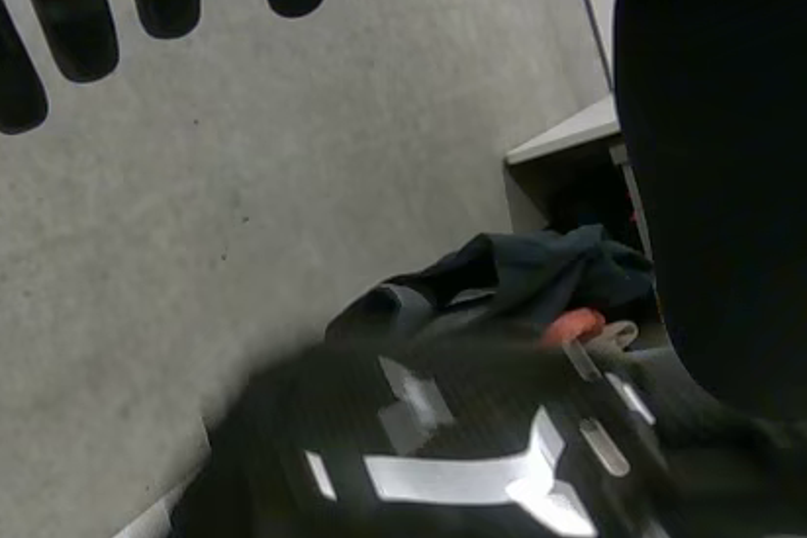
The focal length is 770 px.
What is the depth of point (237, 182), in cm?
103.2
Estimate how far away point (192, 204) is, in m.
0.96
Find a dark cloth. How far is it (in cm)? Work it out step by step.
Location: (522, 280)
Endpoints: (484, 235), (491, 319)
Size in the image = √((491 − 484)² + (319 − 235)²) = 84 px
Actual size ≈ 6.4 cm
Distance from the camera = focal length × actual size / size in the image = 770 × 6.4 / 84 = 58.7 cm
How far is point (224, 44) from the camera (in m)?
1.06
